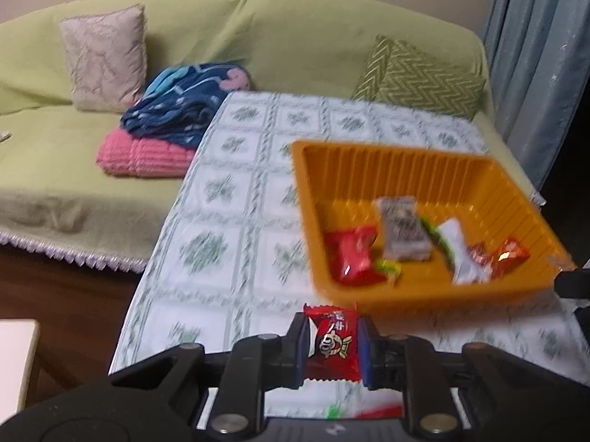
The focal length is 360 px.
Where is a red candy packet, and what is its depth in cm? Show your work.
Position in the image: (333, 343)
Endpoints: (331, 306), (333, 380)
Apparent size = √((333 - 331)² + (380 - 306)²) = 74 px
Physical size ≈ 3.2 cm
Depth = focal length × physical size / apparent size = 360 × 3.2 / 74 = 15.6 cm
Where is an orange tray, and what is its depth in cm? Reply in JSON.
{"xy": [325, 161], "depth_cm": 39.2}
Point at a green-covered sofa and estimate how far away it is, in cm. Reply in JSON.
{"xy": [33, 171], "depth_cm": 88.2}
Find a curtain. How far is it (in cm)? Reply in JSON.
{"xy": [546, 27], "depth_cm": 88.8}
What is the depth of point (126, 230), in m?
0.96
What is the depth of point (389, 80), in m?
1.09
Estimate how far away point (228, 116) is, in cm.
52.8
